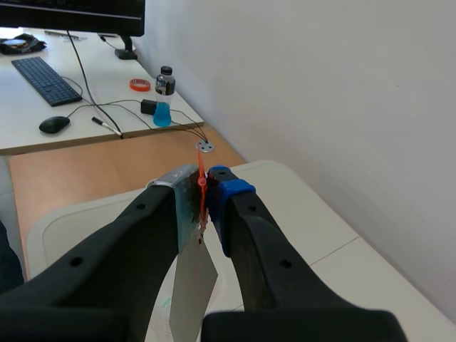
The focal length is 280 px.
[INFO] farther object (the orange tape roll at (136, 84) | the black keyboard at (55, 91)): The orange tape roll.
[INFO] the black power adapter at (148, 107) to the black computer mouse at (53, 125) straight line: 34.2 cm.
